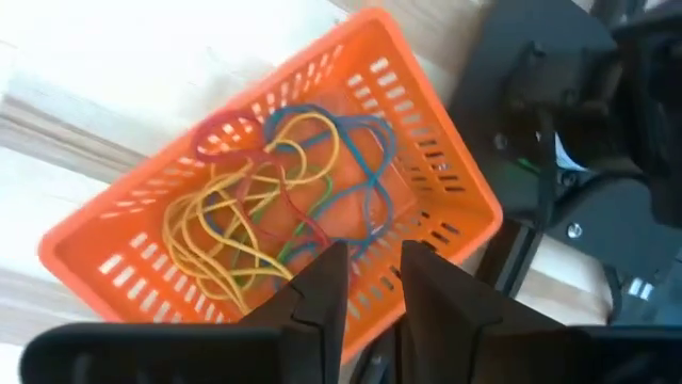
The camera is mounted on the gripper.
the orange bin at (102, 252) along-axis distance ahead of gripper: 2.2 cm
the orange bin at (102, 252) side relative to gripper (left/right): left
